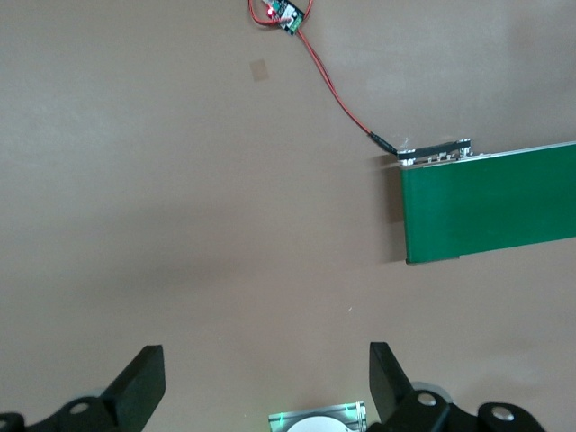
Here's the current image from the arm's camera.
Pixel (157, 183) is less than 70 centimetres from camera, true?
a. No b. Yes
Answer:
b
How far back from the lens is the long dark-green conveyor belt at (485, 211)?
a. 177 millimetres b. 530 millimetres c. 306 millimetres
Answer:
b
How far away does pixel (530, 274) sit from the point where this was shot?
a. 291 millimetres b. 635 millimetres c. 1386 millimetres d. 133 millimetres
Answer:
b
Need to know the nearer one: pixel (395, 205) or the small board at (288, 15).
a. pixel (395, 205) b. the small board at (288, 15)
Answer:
b
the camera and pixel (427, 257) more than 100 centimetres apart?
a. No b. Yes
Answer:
a
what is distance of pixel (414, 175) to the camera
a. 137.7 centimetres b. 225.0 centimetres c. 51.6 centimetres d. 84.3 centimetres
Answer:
c
